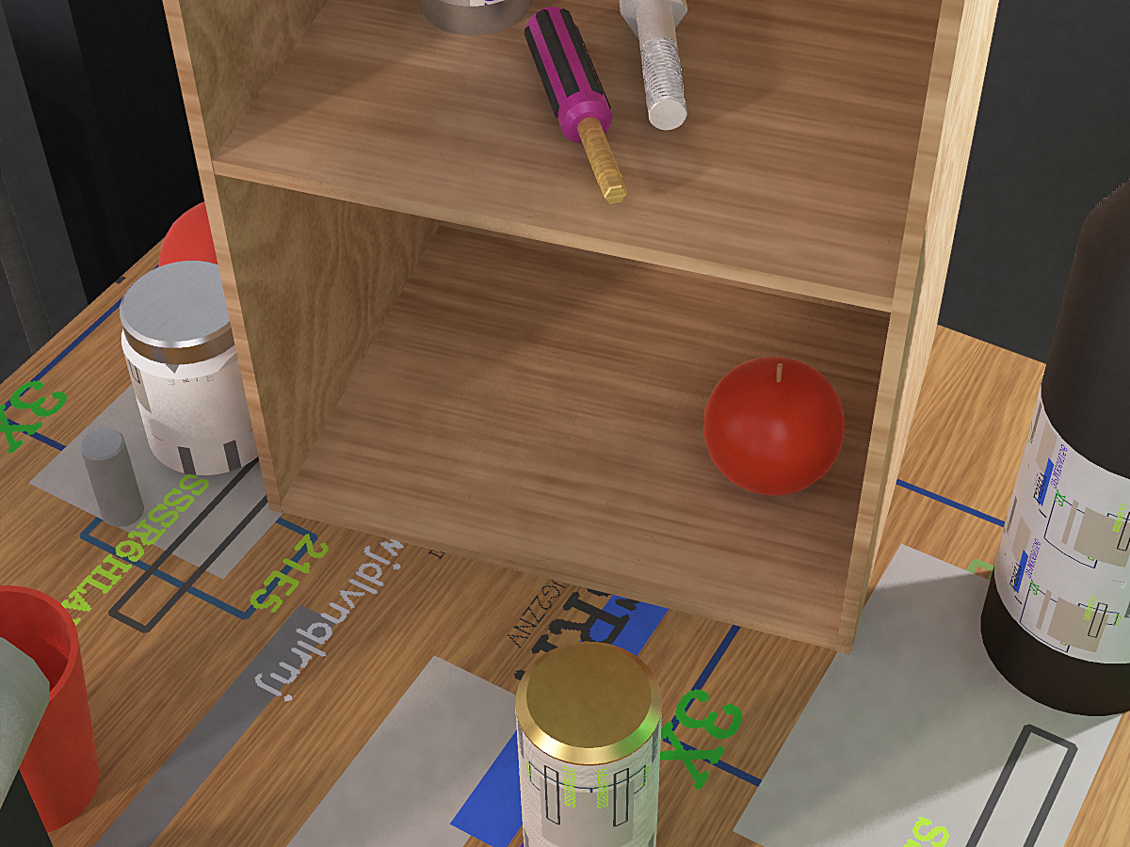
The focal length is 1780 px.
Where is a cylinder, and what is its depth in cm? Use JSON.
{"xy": [112, 477], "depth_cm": 84.3}
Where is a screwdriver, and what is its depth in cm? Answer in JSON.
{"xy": [575, 92], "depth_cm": 70.7}
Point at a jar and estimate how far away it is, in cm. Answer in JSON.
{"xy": [186, 369], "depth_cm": 83.5}
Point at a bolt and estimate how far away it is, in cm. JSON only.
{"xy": [659, 57], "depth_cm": 72.5}
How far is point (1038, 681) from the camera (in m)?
0.78
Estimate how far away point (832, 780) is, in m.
0.77
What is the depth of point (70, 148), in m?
1.94
